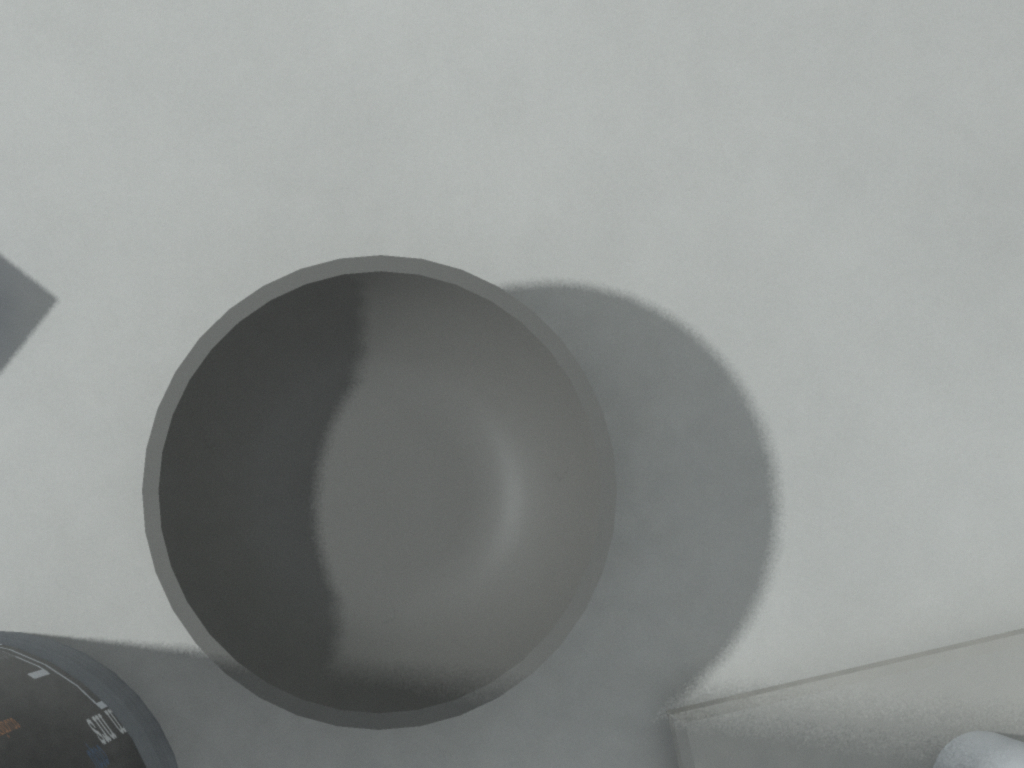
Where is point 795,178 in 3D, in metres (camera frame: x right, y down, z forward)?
(0.056, -0.041, 0.477)

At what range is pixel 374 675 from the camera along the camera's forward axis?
0.454 metres

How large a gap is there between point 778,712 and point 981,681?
0.128ft

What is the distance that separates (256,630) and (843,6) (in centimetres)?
16.9

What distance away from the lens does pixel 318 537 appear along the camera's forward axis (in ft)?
1.527

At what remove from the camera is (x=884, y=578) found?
1.548ft

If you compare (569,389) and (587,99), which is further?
(587,99)

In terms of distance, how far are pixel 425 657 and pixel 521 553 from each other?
0.027 metres

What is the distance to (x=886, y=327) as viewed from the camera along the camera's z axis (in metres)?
0.475

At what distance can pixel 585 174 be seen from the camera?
47.6cm

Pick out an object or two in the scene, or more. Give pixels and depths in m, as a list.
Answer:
- bowl (379, 492): 0.466 m

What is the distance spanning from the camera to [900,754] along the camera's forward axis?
45.5 cm

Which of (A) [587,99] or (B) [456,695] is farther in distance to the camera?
(A) [587,99]

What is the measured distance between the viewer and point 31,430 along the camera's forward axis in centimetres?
46.9

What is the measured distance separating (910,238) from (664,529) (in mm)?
76

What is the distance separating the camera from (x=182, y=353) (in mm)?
471

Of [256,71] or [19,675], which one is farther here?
[256,71]

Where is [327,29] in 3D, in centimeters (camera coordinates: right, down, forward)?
(-3.7, -7.0, 47.6)
